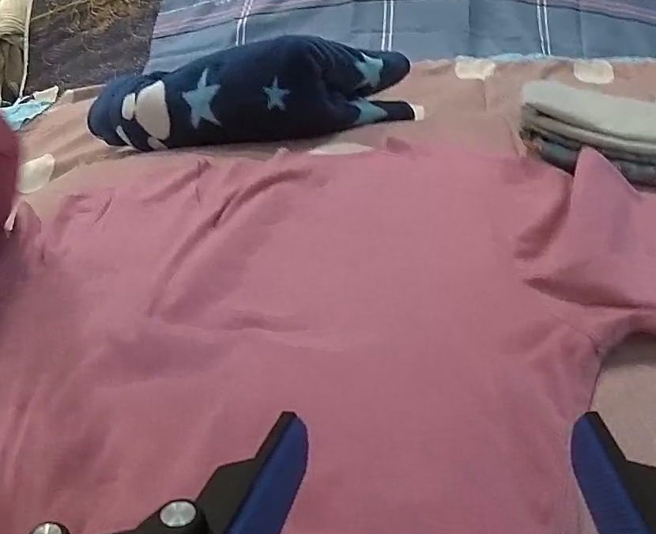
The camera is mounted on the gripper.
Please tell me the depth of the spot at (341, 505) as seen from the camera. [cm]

16.5 centimeters

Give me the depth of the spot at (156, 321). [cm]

26.2 centimeters

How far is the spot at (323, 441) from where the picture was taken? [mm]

189 millimeters

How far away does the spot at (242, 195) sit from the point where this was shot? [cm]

35.1 centimeters

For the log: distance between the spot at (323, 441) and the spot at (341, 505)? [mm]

30 millimeters

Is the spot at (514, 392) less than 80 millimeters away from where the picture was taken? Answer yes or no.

no

